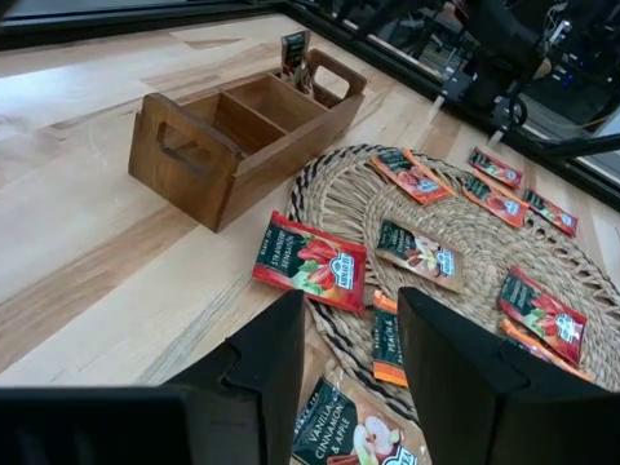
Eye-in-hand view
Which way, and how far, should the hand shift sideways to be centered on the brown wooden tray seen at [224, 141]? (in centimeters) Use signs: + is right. -6.5
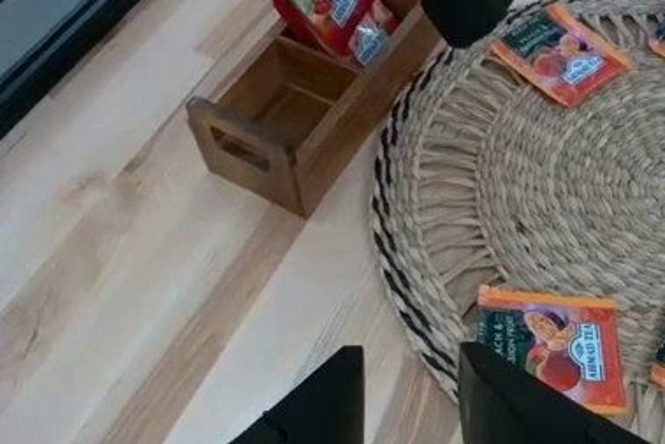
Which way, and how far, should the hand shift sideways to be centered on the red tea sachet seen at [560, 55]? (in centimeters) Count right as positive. 12.6
